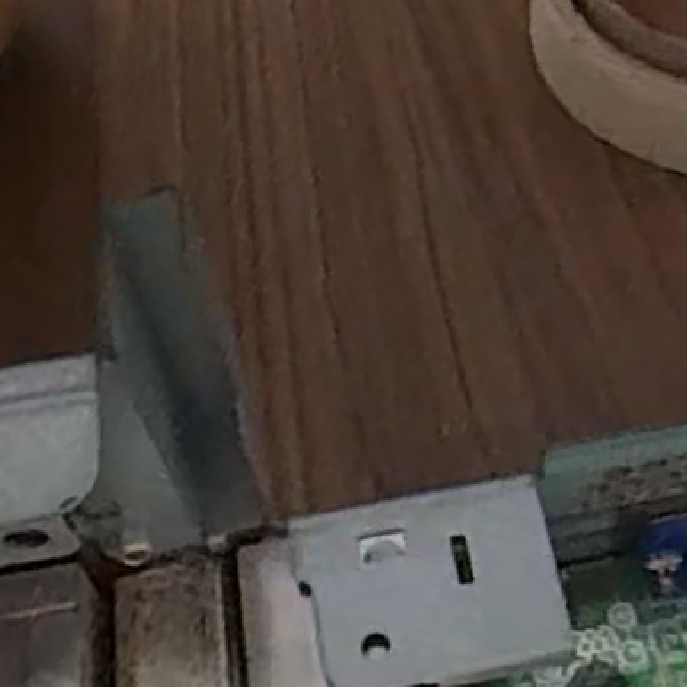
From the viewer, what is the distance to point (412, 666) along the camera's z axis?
0.139 meters

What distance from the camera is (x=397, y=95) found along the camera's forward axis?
24.7 cm

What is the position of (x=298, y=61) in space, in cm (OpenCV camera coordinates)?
(-1.0, -6.3, 25.2)

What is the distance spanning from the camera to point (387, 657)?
14.0 centimetres

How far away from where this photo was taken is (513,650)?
13.8 cm

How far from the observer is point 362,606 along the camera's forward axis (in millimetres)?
144

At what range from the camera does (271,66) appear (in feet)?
0.827

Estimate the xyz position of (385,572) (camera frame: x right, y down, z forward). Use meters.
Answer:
(0.005, 0.028, 0.145)

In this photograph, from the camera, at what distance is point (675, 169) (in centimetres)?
22.4

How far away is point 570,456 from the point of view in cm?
14.8

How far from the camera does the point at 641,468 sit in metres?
0.153
